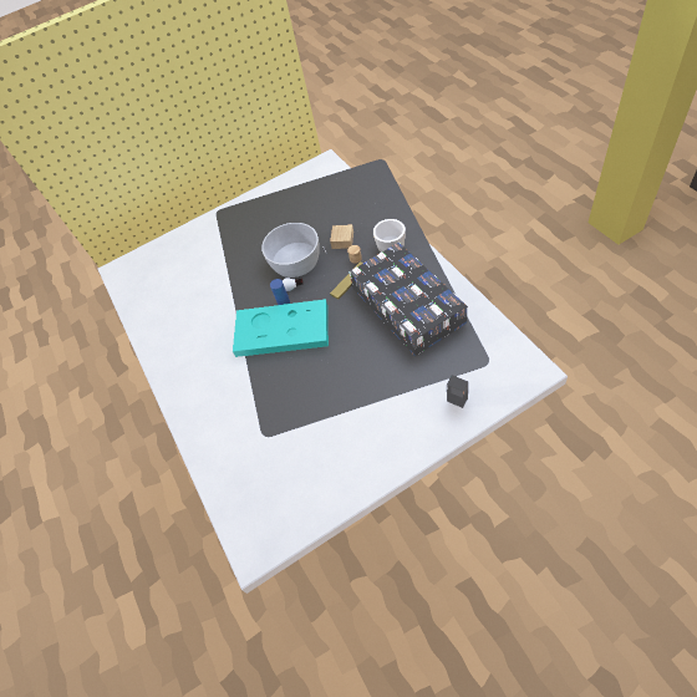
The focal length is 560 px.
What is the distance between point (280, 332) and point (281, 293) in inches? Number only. 3.2
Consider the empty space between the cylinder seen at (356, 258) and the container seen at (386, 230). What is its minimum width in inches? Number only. 1.4
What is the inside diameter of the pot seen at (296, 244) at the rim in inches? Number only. 4.3
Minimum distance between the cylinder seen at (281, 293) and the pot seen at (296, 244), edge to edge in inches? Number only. 1.7
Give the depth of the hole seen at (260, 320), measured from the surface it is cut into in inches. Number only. 0.2
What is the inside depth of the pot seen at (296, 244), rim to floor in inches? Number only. 1.8
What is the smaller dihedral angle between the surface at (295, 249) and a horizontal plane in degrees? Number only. 1
